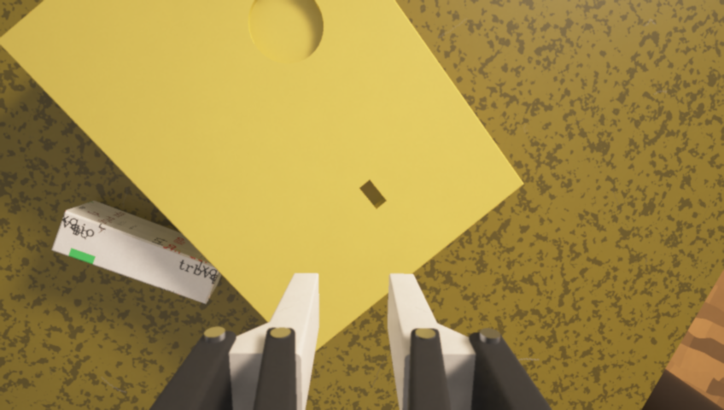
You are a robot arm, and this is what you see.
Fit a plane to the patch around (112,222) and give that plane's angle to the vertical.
approximately 0°
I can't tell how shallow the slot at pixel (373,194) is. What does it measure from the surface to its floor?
approximately 0.8 cm
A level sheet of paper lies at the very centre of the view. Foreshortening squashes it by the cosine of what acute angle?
approximately 13°
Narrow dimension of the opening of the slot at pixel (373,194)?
approximately 0.6 cm
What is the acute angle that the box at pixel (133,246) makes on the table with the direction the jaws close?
approximately 23°
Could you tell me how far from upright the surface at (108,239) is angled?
approximately 90°
